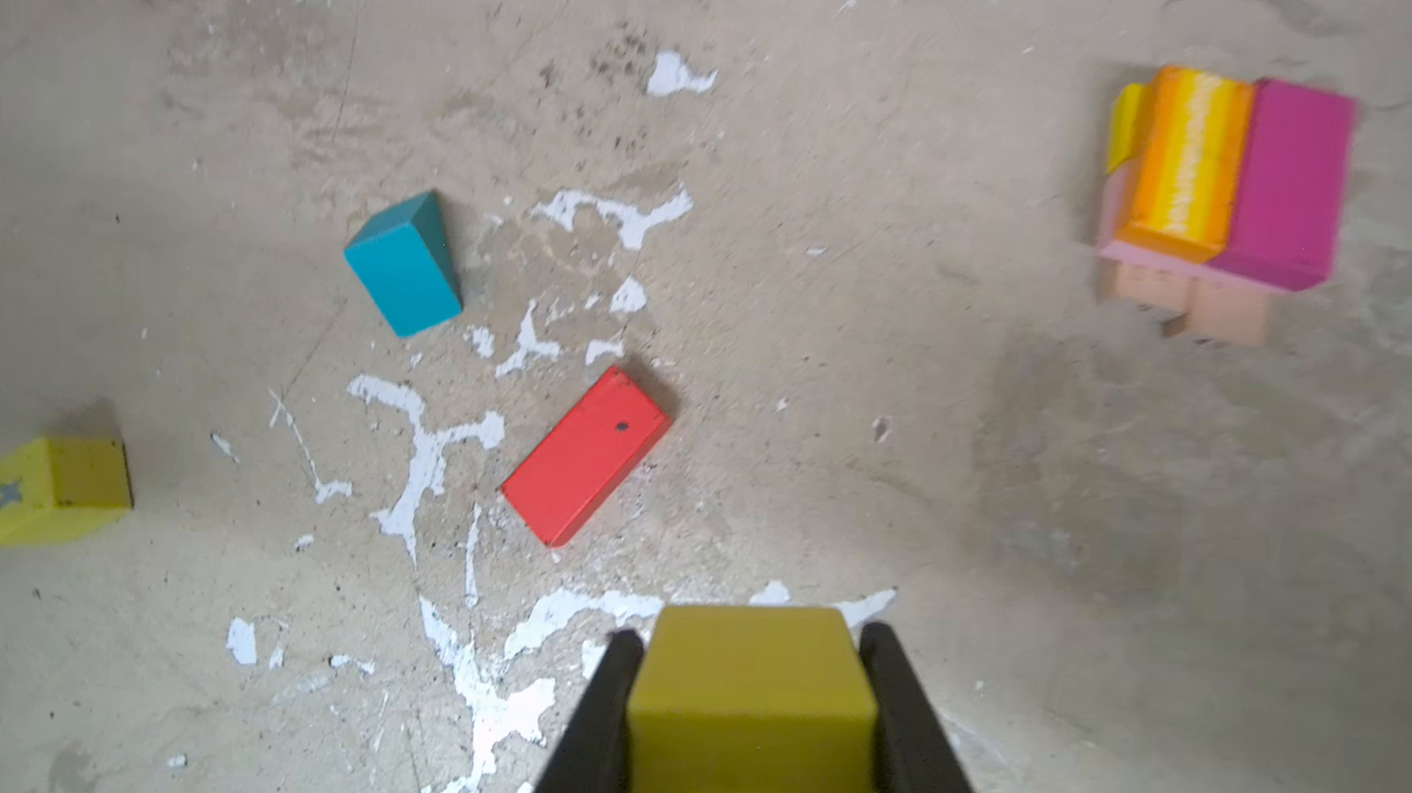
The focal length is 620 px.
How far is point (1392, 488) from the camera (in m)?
0.210
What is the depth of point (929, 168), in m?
0.256
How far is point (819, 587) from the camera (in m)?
0.222
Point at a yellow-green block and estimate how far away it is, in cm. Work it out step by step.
Location: (53, 488)
Edges: (48, 439), (56, 542)
Size in pixels = sqrt((56 - 48)^2 + (542 - 439)^2) = 103 px
Actual size: about 4.1 cm
Distance from the camera = focal length * actual size / size in pixels = 620 * 4.1 / 103 = 24.7 cm
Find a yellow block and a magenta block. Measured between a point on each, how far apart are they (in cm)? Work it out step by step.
Yellow block: pixel (1184, 189), depth: about 19.7 cm
Magenta block: pixel (1301, 120), depth: about 19.8 cm
Offset in the image plane: about 4.4 cm
Depth offset = 19.8 - 19.7 = 0.1 cm
Distance = sqrt(offset in the image plane^2 + depth offset^2) = sqrt(4.4^2 + 0.1^2) = 4.4 cm
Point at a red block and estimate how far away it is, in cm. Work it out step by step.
Location: (588, 453)
Edges: (526, 521), (644, 394)
Size in pixels = sqrt((644 - 526)^2 + (521 - 394)^2) = 173 px
Actual size: about 6.0 cm
Distance from the camera = focal length * actual size / size in pixels = 620 * 6.0 / 173 = 21.5 cm
